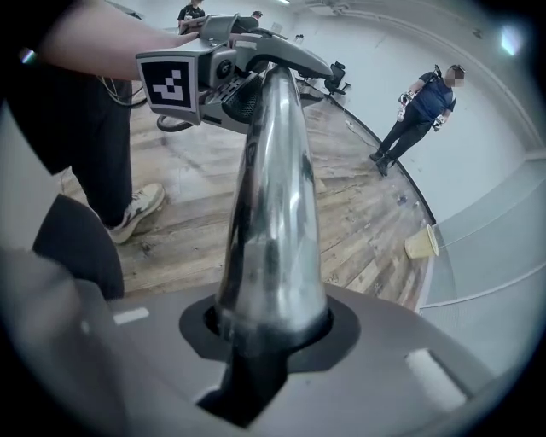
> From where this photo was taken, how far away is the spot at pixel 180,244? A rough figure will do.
40 centimeters.
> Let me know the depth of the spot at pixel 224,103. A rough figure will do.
10 centimeters.
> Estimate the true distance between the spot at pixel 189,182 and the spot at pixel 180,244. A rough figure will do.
28 centimeters.
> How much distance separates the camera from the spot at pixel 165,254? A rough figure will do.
37 centimeters.
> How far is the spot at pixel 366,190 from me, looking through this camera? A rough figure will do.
92 centimeters.
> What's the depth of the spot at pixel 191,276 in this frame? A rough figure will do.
37 centimeters.
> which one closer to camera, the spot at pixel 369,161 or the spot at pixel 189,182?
The spot at pixel 189,182.
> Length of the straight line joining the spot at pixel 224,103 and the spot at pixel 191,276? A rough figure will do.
47 centimeters.
